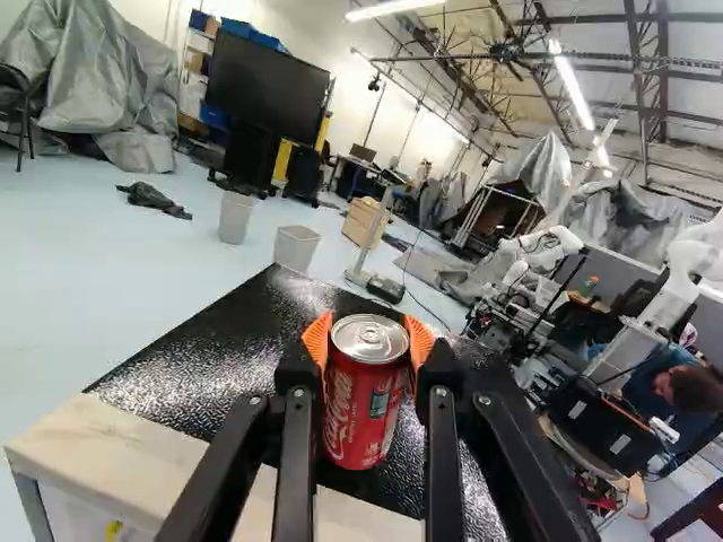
[request] Between point [236, 174] and point [341, 38], which is nearer the lens?
[reply] Point [236, 174] is nearer.
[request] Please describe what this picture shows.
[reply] A gripper with orange fingertips holds a beverage can above a table with a black textured surface, in a large workshop containing robot arms, a big screen and grey coverings.
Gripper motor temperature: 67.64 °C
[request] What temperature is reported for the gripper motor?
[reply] The reported gripper motor temperature is 67.64 °C.
[request] Point [629, 88] is how far from the camera?
[reply] The camera is 494 cm from point [629, 88].
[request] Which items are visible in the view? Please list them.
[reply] Soda can, gripper, table, black mat, bins, large screen, robot arms, grey coverings.
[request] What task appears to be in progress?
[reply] The gripper appears to be grasping a soda can at the table.
[request] I need to know: is the red soda can at [364, 395] over 9 cm from the camera? Return a boolean.
[reply] true
[request] Could you check which is nearer to the camera, point [380, 388] or point [491, 274]?
[reply] point [380, 388]
